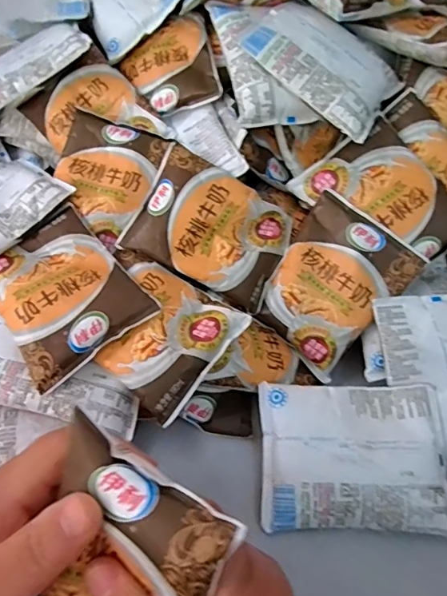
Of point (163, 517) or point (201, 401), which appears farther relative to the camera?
point (201, 401)

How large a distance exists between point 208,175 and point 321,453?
0.22m

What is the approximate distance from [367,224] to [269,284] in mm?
92

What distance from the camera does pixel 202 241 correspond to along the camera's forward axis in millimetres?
381

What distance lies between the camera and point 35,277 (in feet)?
1.15

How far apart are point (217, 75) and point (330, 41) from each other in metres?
0.10

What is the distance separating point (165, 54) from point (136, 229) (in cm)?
16.5

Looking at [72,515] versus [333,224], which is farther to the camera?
[333,224]

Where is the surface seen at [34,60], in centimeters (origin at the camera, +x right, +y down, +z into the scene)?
(-16.7, -21.0, 40.4)

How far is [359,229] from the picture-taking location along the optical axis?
381 millimetres

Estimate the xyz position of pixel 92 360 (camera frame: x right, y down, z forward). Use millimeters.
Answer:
(-91, 43, 334)

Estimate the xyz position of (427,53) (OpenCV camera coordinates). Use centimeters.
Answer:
(17.0, -20.4, 39.2)

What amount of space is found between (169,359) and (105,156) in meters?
0.19

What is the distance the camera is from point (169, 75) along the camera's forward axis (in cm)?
40.9

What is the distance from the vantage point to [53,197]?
1.252 ft

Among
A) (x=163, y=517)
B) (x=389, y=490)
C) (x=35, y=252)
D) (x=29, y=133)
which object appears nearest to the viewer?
(x=163, y=517)

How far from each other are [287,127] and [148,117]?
0.404 feet

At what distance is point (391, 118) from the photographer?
1.348ft

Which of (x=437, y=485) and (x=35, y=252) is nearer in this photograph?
(x=437, y=485)

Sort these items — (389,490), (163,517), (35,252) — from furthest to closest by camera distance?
(35,252) → (389,490) → (163,517)

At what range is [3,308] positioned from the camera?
0.34m

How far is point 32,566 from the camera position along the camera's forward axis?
20.3 cm

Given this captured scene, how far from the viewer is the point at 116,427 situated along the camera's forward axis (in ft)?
1.08
